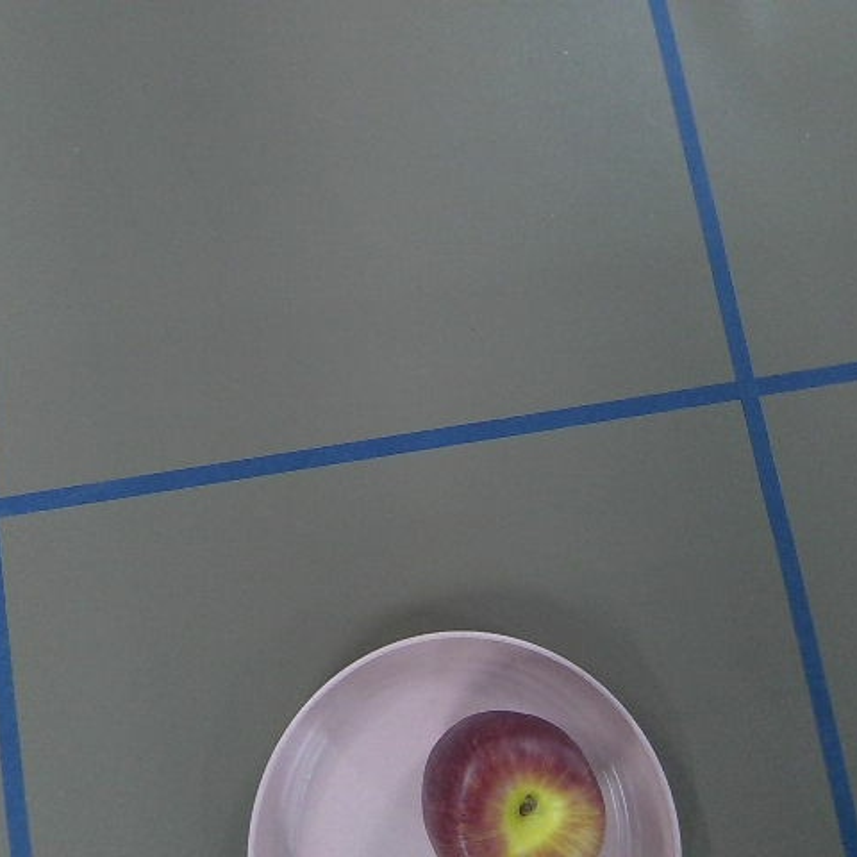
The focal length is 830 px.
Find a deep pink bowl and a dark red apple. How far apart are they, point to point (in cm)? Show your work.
Deep pink bowl: pixel (340, 790), depth ~ 40.2 cm
Dark red apple: pixel (509, 790), depth ~ 34.1 cm
Gap in the image plane ~ 7.5 cm
Depth gap = 40.2 - 34.1 = 6.1 cm
Distance = sqrt(gap in the image plane**2 + depth gap**2) = sqrt(7.5**2 + 6.1**2) = 9.7 cm
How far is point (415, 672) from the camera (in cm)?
40.6
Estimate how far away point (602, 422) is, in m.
0.438
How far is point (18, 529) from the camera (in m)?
0.422
